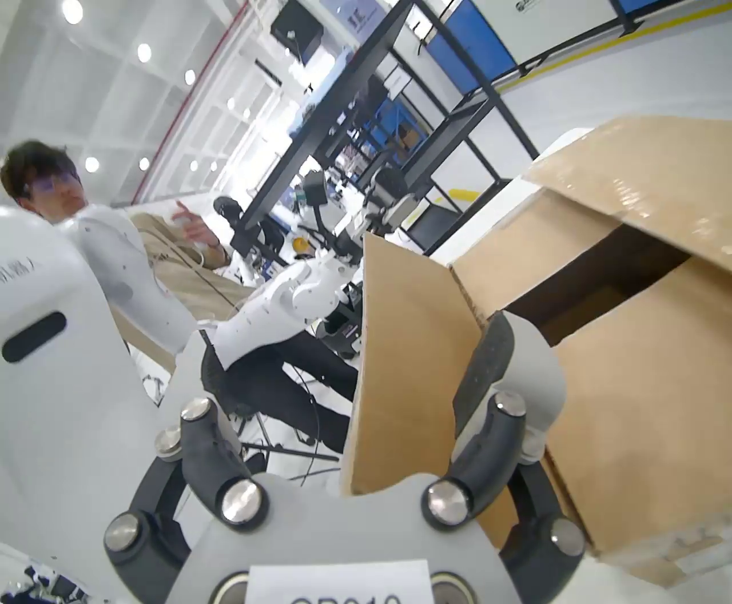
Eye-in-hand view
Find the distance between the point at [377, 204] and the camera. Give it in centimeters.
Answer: 44.6 centimeters
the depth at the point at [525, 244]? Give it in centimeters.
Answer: 27.7 centimeters
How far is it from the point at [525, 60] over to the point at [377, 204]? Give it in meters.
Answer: 3.701 meters
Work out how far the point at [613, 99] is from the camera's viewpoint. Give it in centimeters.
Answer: 144.8 centimeters
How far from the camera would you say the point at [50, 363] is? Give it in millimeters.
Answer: 259 millimeters
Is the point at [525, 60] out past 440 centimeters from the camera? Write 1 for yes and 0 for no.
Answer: 0
